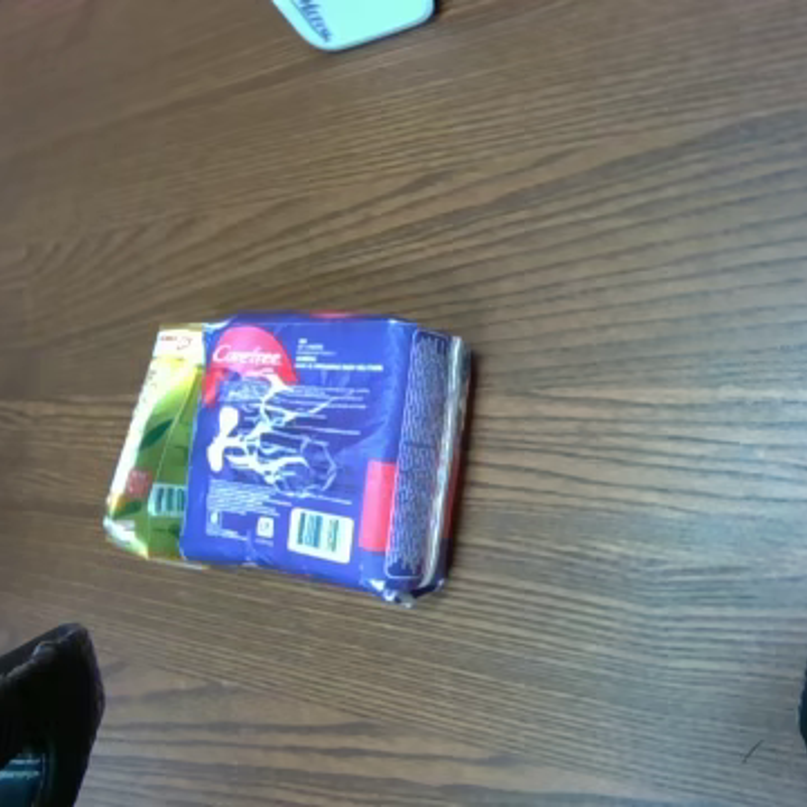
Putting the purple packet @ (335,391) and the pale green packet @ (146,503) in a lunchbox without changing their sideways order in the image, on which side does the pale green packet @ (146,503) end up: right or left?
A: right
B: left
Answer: B
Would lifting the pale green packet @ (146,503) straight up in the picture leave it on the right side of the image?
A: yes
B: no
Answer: B
